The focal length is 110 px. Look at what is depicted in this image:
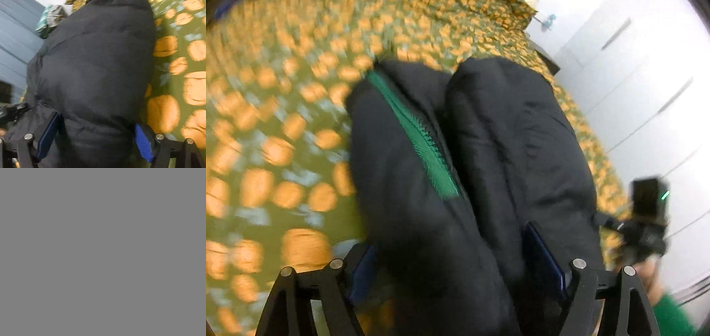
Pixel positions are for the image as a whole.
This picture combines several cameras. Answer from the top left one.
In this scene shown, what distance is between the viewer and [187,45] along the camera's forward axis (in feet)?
0.482

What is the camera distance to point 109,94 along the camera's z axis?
0.097 metres

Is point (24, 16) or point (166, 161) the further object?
point (24, 16)

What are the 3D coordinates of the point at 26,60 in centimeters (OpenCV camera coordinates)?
(-122.0, -36.8, 151.4)

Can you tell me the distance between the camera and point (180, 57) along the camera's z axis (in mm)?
151

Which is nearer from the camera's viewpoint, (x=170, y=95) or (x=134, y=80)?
(x=134, y=80)

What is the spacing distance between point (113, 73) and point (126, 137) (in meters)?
0.061

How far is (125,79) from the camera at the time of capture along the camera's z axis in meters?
0.101

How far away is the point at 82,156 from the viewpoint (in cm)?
8.8

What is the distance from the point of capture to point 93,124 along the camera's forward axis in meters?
0.096

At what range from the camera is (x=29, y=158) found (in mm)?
47

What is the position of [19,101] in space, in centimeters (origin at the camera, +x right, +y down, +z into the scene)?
(-129.1, 27.5, 142.1)

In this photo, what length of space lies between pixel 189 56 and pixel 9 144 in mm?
240

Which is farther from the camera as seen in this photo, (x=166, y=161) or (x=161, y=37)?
(x=161, y=37)

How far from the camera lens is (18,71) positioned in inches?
56.37

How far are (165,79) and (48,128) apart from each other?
0.165 metres

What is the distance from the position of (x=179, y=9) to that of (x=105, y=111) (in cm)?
26.4
